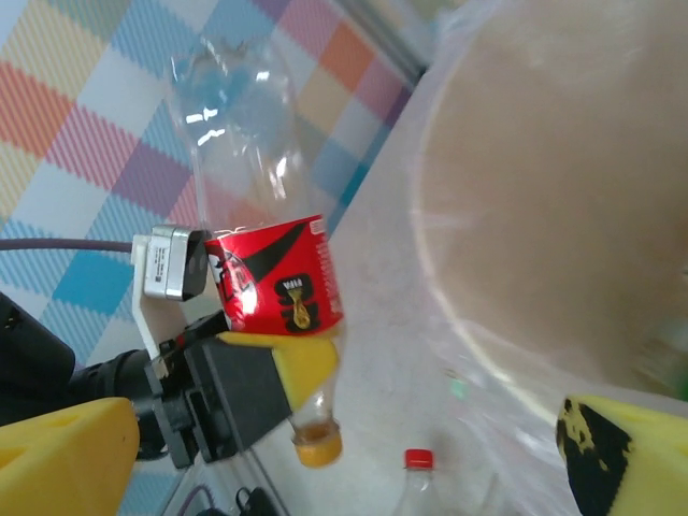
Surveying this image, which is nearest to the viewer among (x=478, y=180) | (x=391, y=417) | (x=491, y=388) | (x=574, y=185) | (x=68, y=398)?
(x=491, y=388)

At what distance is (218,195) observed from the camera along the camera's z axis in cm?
23.8

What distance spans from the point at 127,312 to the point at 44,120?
29.1cm

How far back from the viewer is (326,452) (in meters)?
0.259

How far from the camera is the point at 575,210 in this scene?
10.36 inches

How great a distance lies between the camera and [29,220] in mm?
558

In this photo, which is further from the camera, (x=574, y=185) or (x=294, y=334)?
(x=574, y=185)

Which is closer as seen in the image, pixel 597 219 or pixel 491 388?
pixel 491 388

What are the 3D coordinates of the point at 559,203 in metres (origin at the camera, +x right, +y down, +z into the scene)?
(0.133, -0.034, 0.254)

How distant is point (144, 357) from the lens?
25.4 cm

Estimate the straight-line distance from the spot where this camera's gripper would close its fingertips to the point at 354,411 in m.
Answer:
0.495

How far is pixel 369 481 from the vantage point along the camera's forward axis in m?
0.500

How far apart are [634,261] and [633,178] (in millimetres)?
64

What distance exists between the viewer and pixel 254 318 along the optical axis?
0.229m

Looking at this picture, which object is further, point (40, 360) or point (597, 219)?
point (597, 219)

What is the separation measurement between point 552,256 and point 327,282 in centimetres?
13.2

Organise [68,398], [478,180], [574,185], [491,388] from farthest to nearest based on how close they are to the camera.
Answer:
[574,185] → [68,398] → [478,180] → [491,388]

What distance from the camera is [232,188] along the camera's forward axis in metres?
0.237

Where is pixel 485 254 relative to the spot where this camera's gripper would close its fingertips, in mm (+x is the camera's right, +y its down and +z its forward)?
(66, -37, 102)

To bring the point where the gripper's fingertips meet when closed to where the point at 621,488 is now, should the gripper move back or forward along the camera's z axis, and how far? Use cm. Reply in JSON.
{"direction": "back", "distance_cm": 2.0}

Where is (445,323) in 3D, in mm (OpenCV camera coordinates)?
(40, 24, 156)

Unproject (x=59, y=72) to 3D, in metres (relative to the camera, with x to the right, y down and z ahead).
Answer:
(-0.354, -0.237, 0.530)

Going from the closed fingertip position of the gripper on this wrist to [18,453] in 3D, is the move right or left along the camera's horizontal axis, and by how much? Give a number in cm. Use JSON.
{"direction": "left", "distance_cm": 5.4}

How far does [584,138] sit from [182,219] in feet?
1.868

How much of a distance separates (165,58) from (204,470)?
0.674 m

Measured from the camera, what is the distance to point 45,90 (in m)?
0.528

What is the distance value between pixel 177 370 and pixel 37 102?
0.493 metres
